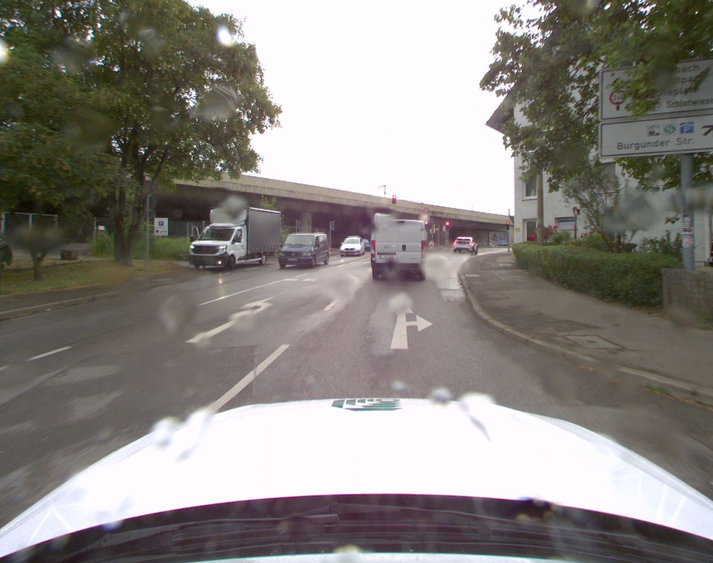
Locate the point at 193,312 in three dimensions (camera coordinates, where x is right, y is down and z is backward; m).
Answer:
(-3.60, 0.65, -9.38)

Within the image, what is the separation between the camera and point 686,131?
732 centimetres

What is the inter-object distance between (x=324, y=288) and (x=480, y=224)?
69661mm

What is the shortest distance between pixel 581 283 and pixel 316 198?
133 feet

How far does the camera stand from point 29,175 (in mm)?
10120

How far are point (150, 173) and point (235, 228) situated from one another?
15.3 ft

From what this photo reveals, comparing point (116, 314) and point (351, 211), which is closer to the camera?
point (116, 314)

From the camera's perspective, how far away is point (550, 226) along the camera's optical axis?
19870mm

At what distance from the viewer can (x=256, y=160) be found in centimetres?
2066

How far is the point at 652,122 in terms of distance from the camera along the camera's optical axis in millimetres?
7525

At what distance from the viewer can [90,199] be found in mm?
14624

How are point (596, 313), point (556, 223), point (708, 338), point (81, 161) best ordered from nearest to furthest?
point (708, 338) < point (596, 313) < point (81, 161) < point (556, 223)

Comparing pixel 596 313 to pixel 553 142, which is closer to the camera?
pixel 596 313

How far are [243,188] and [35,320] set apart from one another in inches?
1377

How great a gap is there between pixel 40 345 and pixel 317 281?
934cm

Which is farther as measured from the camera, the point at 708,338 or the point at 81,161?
the point at 81,161

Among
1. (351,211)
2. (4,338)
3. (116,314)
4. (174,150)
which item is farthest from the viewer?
(351,211)

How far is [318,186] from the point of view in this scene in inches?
1902

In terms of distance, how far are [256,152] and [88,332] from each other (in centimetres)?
1497

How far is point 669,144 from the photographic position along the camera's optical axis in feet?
24.5

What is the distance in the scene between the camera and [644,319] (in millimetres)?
7553

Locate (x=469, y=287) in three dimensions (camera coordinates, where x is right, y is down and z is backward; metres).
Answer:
(3.38, 0.14, -12.56)

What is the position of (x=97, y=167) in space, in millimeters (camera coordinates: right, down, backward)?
(-7345, -3204, -11634)
